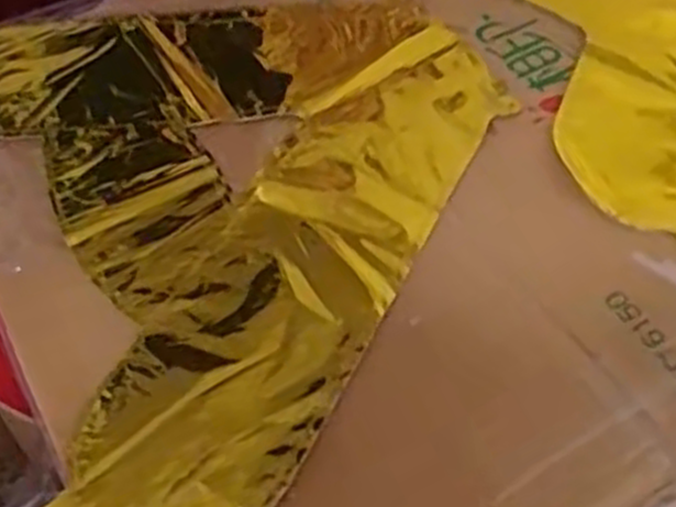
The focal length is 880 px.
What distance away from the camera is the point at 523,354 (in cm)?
45.4

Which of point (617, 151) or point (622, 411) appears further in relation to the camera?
point (617, 151)

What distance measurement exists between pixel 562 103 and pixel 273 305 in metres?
0.23

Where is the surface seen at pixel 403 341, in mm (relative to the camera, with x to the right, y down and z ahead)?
(33, 44, 456)

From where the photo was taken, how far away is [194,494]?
40.8 centimetres

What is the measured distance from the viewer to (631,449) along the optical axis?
16.78 inches

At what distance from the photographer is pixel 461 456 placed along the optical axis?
1.382ft

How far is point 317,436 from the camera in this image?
0.42m

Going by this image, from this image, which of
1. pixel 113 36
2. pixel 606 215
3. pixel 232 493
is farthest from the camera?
pixel 113 36

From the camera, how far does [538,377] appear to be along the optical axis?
44.7 centimetres

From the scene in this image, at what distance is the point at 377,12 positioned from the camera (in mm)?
599

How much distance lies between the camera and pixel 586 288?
0.47m

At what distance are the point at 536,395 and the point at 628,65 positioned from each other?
244 millimetres

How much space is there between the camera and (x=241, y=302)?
46.9 cm

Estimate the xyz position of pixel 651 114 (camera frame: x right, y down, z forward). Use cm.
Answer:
(18.9, -8.4, 54.3)

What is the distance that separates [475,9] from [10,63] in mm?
321

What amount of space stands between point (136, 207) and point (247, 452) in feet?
0.54

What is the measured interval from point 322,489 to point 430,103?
0.828 ft

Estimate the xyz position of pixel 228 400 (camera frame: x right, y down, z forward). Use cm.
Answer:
(-5.4, 7.1, 43.5)

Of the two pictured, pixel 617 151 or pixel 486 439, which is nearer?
pixel 486 439

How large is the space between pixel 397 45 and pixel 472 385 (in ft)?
0.80

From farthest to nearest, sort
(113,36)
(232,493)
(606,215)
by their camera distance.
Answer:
(113,36) > (606,215) > (232,493)
